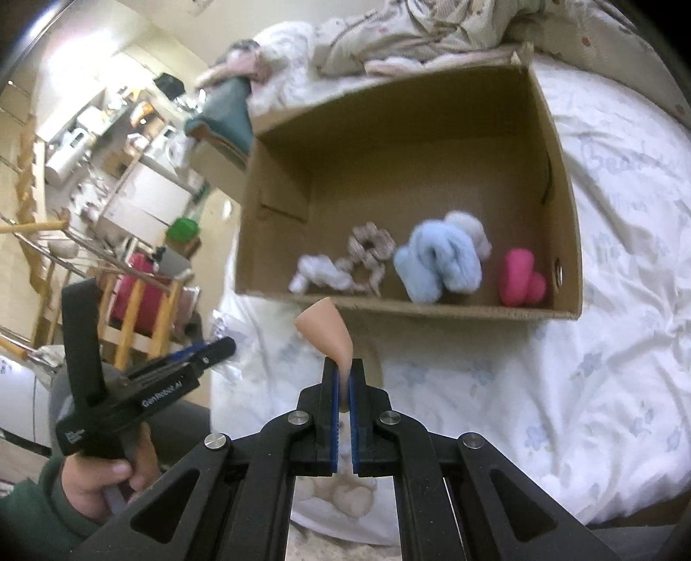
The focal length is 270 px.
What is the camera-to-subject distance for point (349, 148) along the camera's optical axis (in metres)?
0.278

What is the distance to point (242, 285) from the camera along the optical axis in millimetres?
256

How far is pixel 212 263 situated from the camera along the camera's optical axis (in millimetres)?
1550

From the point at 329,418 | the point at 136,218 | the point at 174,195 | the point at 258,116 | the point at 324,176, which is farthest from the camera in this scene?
the point at 174,195

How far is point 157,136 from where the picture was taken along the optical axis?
6.358 ft

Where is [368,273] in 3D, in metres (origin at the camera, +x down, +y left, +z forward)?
(-0.027, -0.026, 0.279)

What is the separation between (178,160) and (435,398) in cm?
105.1

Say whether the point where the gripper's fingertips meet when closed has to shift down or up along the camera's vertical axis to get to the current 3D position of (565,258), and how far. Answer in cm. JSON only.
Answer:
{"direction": "up", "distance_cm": 6.2}

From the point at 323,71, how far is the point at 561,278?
89.2 cm

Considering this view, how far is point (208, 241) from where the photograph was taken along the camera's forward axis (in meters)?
1.721

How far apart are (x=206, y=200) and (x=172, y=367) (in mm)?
2514

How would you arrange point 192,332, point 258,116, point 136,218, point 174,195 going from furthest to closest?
point 174,195 → point 136,218 → point 192,332 → point 258,116

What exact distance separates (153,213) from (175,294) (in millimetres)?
1323

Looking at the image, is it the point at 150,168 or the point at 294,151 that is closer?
the point at 294,151

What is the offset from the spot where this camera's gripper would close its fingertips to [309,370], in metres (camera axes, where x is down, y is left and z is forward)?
(0.040, 0.037, 0.149)

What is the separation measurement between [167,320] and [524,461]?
1.651 m

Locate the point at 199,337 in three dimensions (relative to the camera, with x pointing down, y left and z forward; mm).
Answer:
(206, 782, 1287)

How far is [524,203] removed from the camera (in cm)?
19.3

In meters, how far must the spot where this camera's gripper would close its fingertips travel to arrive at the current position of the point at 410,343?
0.122

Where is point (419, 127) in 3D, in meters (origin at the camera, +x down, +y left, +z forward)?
(-0.174, -0.077, 0.222)

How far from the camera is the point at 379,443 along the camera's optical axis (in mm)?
71

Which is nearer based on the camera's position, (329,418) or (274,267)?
(329,418)

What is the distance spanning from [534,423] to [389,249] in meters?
0.212

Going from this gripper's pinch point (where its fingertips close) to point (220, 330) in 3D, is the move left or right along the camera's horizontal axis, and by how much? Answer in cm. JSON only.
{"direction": "left", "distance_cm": 11.6}

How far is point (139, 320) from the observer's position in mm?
1340

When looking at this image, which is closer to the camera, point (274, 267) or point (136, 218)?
point (274, 267)

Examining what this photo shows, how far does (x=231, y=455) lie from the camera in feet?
0.205
